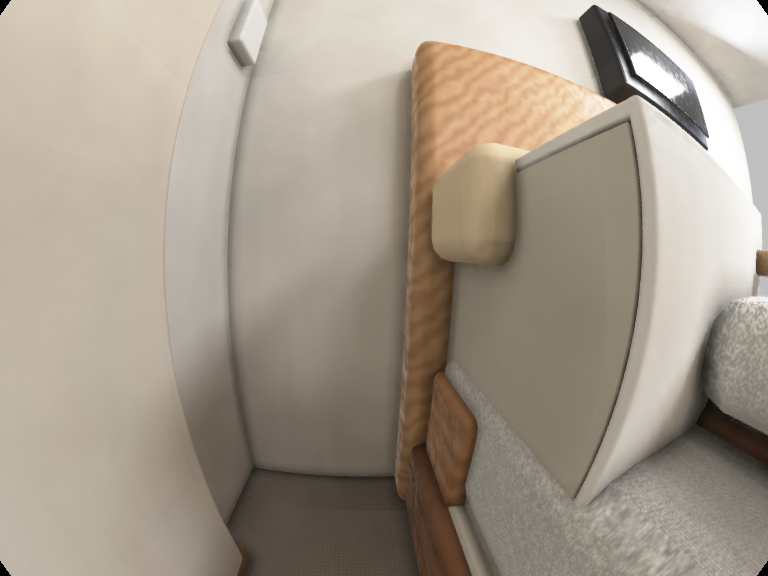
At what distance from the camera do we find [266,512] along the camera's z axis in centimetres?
55.9

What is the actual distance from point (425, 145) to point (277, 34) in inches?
25.04

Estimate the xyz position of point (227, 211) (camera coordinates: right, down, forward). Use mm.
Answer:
(-401, -196, 634)

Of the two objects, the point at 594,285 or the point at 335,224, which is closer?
the point at 594,285

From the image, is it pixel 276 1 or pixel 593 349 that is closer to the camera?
pixel 593 349

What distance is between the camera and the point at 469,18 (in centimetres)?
61.3

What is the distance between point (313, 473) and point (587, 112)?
135.6 centimetres

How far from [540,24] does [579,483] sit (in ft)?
4.361

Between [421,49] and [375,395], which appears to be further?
[375,395]

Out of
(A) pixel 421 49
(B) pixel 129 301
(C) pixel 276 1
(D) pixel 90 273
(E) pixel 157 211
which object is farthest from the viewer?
(C) pixel 276 1

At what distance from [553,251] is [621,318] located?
4.21 inches

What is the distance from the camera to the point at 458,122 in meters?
0.527

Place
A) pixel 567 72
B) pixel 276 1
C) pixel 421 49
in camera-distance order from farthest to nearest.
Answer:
pixel 567 72 → pixel 276 1 → pixel 421 49

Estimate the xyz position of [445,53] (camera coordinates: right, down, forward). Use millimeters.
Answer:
(146, -557, 502)

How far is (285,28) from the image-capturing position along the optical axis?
0.580 meters

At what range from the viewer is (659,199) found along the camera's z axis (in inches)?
4.70

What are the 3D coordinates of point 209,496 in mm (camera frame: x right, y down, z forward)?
(-302, 361, 331)

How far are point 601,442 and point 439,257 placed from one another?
447mm

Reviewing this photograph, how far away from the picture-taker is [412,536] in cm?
50.1

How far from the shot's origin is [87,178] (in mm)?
144

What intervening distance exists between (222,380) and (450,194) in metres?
0.670

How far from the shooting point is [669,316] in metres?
0.130

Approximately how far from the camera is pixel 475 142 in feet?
1.754
